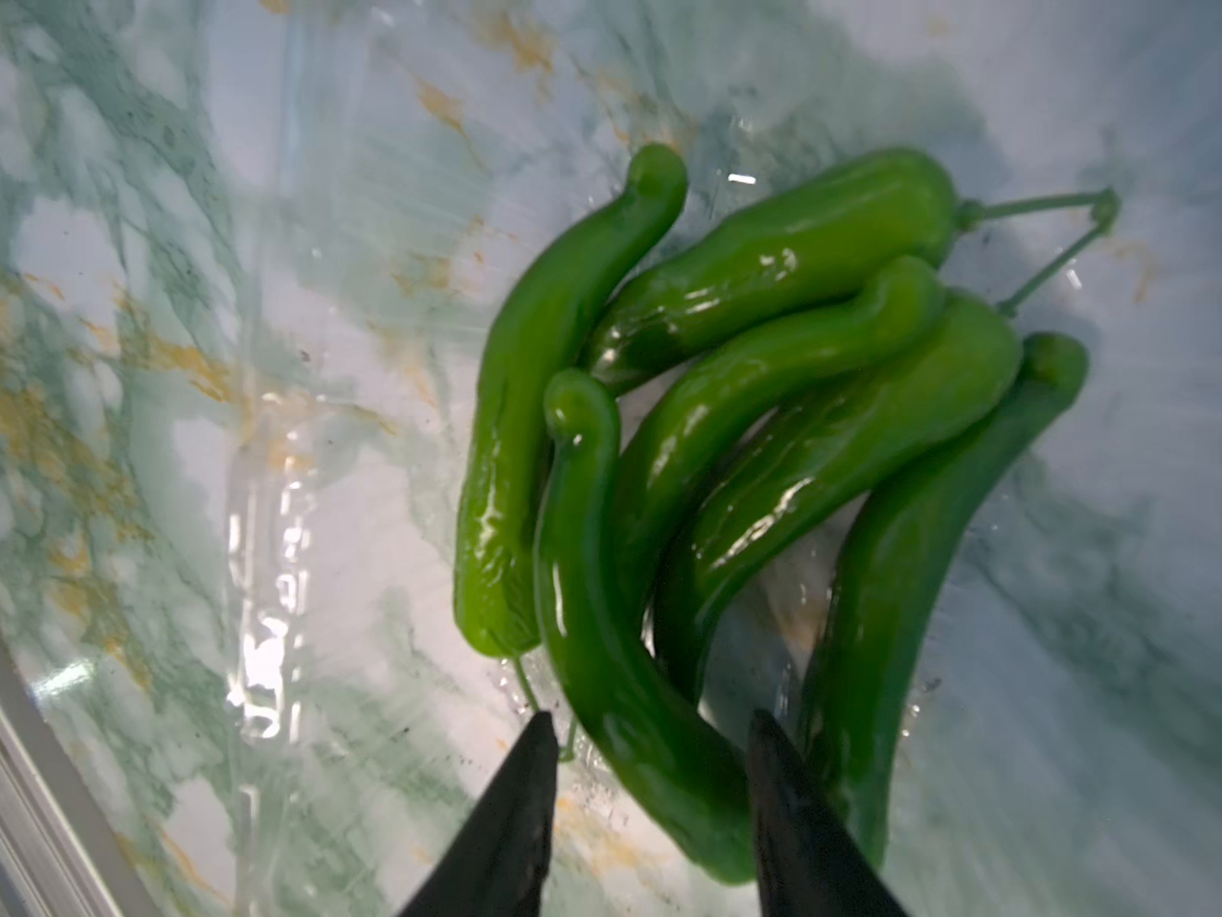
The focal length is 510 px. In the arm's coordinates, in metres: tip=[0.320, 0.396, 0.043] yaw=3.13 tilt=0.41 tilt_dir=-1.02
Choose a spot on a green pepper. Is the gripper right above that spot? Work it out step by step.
Green pepper: at (672, 759)
Spot straight below the gripper: (635, 742)
Gap right in the image: about 0.008 m
Gap up in the image: about 0.002 m
Image right, in the arm's axes = (cos(yaw), sin(yaw)) = (cos(3.13), sin(3.13)) = (-1.000, 0.012)
Image up, in the arm's axes = (-sin(yaw), cos(yaw)) = (-0.012, -1.000)
Move = gap right * image right + gap up * image up = 0.008 * (-1.000, 0.012) + 0.002 * (-0.012, -1.000) = (-0.008, -0.002) m
New position = tip + move = (0.320, 0.396) + (-0.008, -0.002) = (0.312, 0.394) m
Distance to move = sqrt((-0.008)^2 + (-0.002)^2) = 0.008 m
Lined up (within 0.02 m)? 0.008 < 0.02, so yes
